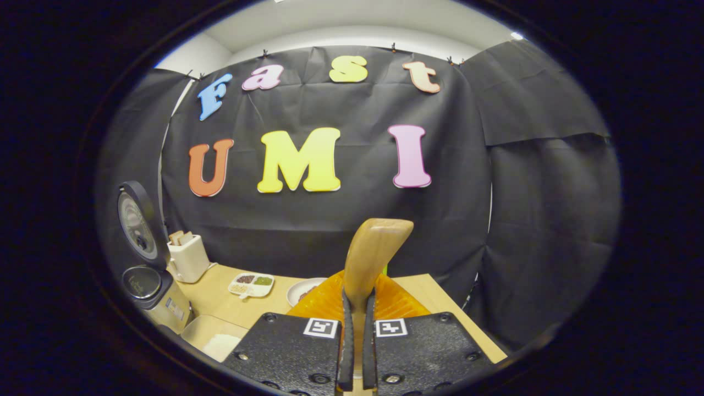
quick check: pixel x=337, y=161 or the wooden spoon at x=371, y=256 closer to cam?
The wooden spoon at x=371, y=256.

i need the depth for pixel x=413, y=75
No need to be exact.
Around 61cm.

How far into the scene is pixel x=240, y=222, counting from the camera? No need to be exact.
Around 63cm.

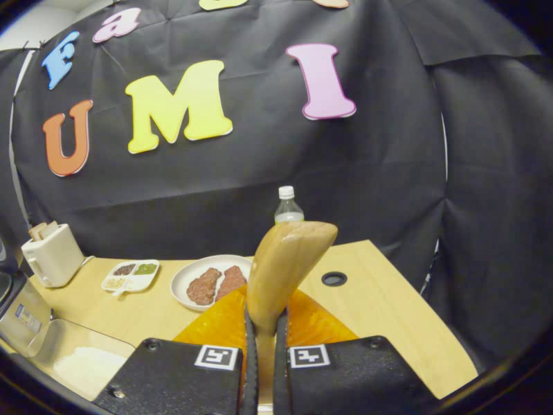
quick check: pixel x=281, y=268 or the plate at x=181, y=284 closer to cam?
Pixel x=281, y=268.

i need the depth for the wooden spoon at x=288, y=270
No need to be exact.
Around 9cm.

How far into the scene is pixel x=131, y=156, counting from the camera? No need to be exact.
Around 56cm.

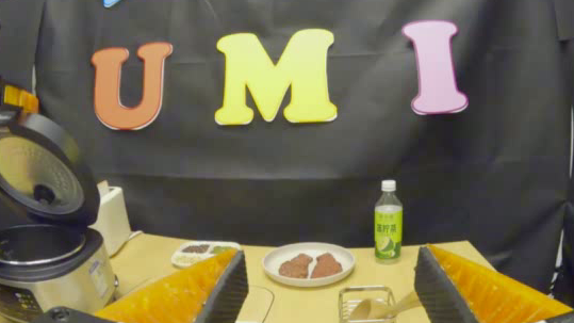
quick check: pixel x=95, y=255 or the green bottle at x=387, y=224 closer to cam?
Pixel x=95, y=255.

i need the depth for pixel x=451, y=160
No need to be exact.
Around 85cm.

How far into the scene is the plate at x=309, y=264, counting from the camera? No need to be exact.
Around 70cm.

